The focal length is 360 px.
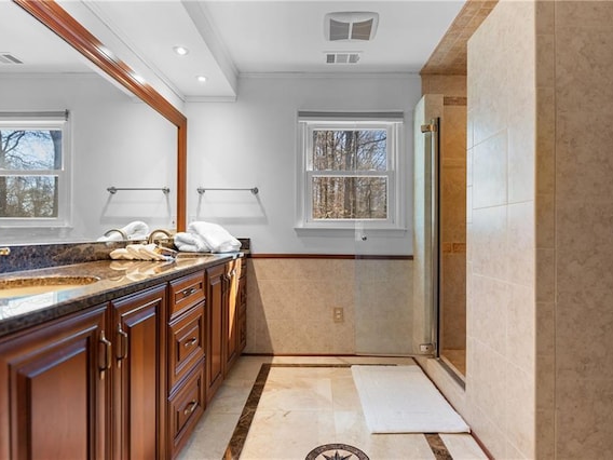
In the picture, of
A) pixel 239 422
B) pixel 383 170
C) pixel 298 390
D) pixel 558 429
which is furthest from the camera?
pixel 383 170

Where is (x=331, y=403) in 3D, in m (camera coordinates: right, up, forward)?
(0.15, -1.03, 2.15)

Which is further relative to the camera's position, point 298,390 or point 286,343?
point 286,343

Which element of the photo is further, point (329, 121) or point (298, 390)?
point (329, 121)

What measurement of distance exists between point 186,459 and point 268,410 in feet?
1.75

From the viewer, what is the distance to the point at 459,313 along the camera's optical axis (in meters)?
2.83

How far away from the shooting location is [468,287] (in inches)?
73.3

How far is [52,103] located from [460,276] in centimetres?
280

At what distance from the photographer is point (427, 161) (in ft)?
8.53

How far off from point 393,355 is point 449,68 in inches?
89.2

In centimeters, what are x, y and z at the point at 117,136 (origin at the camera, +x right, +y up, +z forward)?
(-111, 55, 217)

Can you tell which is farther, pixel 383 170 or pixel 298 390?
pixel 383 170

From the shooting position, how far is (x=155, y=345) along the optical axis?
4.51 ft

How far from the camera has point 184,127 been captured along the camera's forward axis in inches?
119

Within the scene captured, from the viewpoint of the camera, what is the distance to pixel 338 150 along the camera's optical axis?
2.97m

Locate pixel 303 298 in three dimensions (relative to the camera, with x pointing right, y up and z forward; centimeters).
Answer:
(-2, -56, 299)

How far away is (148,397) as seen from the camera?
1.31 m

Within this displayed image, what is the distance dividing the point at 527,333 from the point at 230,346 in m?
1.80

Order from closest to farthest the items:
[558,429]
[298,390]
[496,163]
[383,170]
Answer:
[558,429], [496,163], [298,390], [383,170]

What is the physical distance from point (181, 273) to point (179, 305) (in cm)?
14

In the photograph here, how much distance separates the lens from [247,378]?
99.1 inches

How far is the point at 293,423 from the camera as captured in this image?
1921 millimetres

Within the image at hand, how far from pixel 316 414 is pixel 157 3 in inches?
90.5
